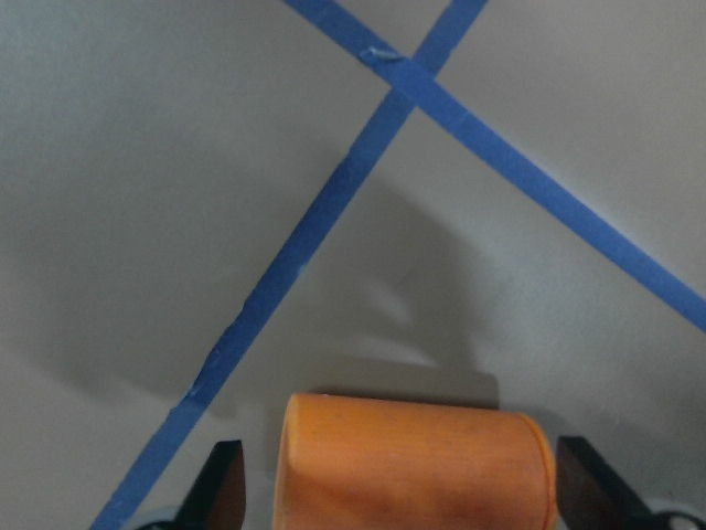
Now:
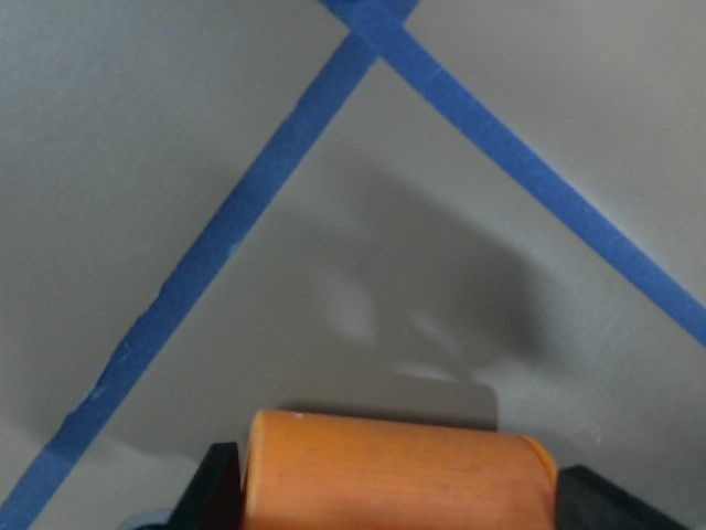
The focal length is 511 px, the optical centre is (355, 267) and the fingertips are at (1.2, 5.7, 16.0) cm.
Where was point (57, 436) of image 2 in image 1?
[165, 425]
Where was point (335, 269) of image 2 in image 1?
[385, 282]
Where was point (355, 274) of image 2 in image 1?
[401, 285]
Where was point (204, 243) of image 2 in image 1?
[278, 265]
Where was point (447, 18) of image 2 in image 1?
[471, 70]
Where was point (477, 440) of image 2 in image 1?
[475, 412]
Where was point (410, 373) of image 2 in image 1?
[438, 366]
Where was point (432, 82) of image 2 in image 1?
[461, 124]
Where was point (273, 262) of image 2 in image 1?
[333, 278]
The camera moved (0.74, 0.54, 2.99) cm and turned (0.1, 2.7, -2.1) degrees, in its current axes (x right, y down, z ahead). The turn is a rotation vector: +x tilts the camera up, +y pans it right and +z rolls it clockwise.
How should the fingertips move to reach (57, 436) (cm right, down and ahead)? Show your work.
Match in image 1: (165, 425)
Lens distortion: small
With the camera's turn undone = (165, 425) rotated by (-0.1, -2.7, 2.1) degrees = (131, 421)
Parallax in x = 131 - 57 = 74 px
Pixels from centre = 131 - 355 = -224 px
Depth = (focal length * move right - pixels from centre * move ahead) / parallax = (511 * 0.74 - (-224) * 2.99) / 74 = (378.14 - (-669.76)) / 74 = 1047.9 / 74 = 14.2 cm
Right of the camera = (x - centre x) * depth / focal length = (57 - 355) * 14.2 / 511 = -8.3 cm
Down from the camera = (y - centre y) * depth / focal length = (436 - 267) * 14.2 / 511 = 4.7 cm
Offset = (right, down, depth) - fingertips = (-8.3, 4.7, 14.2) - (1.2, 5.7, 16.0) = (-9.5, -1.0, -1.8) cm
Would closing now pinch that exact spot? no
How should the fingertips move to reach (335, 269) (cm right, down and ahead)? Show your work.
Match in image 1: (385, 282)
Lens distortion: small
With the camera's turn undone = (385, 282) rotated by (-0.1, -2.7, 2.1) degrees = (360, 284)
Parallax in x = 360 - 335 = 25 px
Pixels from centre = 360 - 355 = 5 px
Depth = (focal length * move right - pixels from centre * move ahead) / parallax = (511 * 0.74 - 5 * 2.99) / 25 = (378.14 - 14.95) / 25 = 363.19 / 25 = 14.5 cm
Right of the camera = (x - centre x) * depth / focal length = (335 - 355) * 14.5 / 511 = -0.6 cm
Down from the camera = (y - centre y) * depth / focal length = (269 - 267) * 14.5 / 511 = 0.1 cm
Offset = (right, down, depth) - fingertips = (-0.6, 0.1, 14.5) - (1.2, 5.7, 16.0) = (-1.8, -5.6, -1.5) cm
Would closing now pinch that exact spot? no
